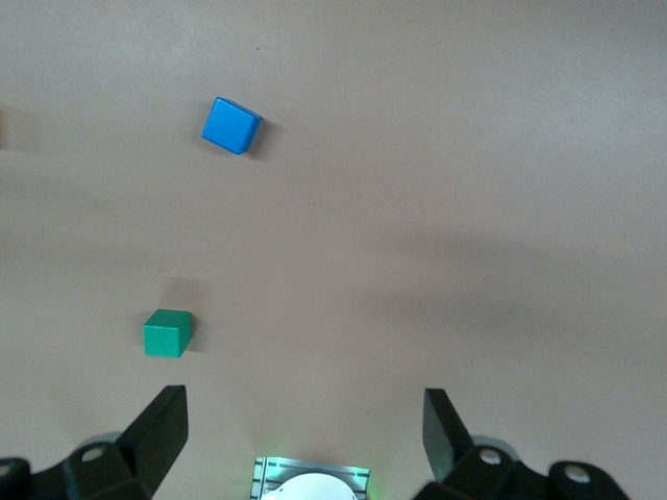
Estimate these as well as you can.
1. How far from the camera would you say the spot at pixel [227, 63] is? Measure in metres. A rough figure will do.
0.49 metres
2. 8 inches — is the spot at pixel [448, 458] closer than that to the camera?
yes
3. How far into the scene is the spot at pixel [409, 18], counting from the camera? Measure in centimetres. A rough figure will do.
48 centimetres
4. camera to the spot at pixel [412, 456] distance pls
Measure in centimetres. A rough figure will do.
70 centimetres
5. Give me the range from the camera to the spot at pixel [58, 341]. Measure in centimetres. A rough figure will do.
61 centimetres
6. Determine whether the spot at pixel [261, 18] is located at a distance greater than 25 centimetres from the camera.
yes
